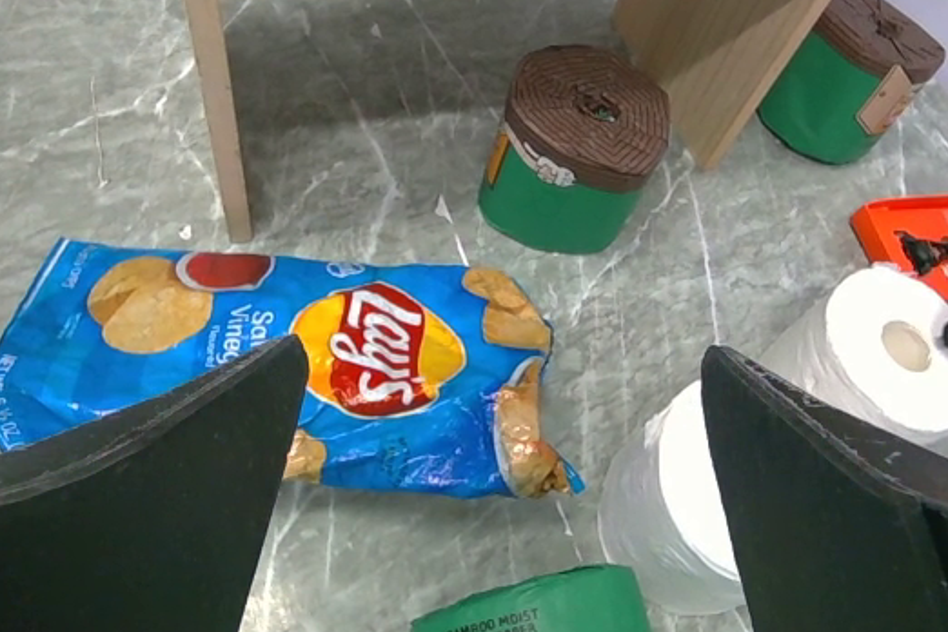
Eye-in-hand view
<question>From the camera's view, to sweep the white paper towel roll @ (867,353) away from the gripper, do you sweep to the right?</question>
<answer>yes</answer>
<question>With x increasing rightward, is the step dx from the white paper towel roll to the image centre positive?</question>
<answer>no</answer>
